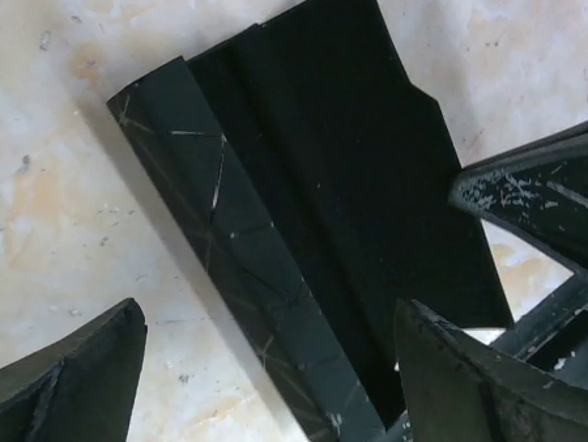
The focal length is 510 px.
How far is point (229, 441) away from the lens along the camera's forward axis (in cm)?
21.4

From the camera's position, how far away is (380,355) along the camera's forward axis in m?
0.225

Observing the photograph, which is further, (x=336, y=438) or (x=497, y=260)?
(x=497, y=260)

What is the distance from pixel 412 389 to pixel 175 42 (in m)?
0.147

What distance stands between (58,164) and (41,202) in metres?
0.015

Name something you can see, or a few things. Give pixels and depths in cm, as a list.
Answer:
- black case (299,195): 21.0 cm

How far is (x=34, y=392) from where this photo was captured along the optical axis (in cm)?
7.9

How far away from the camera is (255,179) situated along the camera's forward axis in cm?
19.9

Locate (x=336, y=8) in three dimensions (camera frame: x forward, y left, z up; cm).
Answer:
(19.6, -1.6, 7.9)

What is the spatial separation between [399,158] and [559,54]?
14.0 centimetres

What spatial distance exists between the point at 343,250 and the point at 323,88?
6.6 cm

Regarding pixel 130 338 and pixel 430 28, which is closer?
pixel 130 338

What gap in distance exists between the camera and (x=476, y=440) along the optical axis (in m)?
0.090

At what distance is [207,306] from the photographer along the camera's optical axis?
0.206 meters

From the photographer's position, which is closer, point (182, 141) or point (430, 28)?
point (182, 141)

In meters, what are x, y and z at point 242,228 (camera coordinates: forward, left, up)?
(0.170, 0.017, -0.003)

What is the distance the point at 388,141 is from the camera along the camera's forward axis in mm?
204

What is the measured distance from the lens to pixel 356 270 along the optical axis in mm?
219
